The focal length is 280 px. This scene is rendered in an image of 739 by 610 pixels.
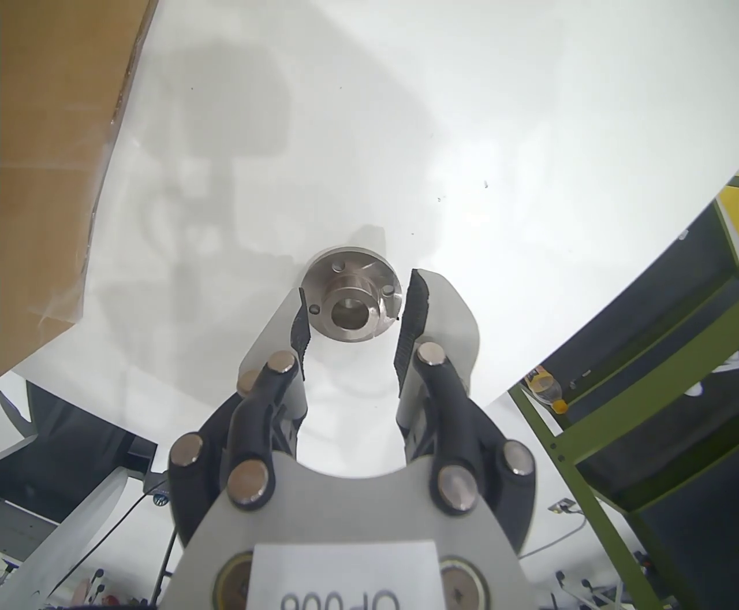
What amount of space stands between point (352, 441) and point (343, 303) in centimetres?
13.4

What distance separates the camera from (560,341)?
0.560 ft

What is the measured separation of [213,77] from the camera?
0.374 feet

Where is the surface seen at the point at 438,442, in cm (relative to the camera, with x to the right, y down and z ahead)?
(1.9, 3.5, 6.5)

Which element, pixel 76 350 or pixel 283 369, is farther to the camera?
pixel 76 350

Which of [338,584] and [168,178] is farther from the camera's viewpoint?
[168,178]

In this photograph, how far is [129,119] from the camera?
122mm

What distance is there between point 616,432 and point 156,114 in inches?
27.24

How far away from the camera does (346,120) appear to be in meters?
0.121

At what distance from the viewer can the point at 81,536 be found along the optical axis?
43.8 cm

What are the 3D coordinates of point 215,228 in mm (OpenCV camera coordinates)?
(-75, -35, 144)

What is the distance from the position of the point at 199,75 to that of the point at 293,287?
106 mm

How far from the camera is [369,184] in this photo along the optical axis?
133 millimetres

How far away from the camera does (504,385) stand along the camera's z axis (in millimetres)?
186

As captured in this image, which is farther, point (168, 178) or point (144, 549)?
point (144, 549)

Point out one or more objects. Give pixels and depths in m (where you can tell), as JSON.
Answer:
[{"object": "box", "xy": [51, 115]}, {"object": "table", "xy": [462, 145], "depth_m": 0.124}]

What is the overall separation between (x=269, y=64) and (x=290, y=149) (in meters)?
0.034

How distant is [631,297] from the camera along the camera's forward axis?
2.305 feet
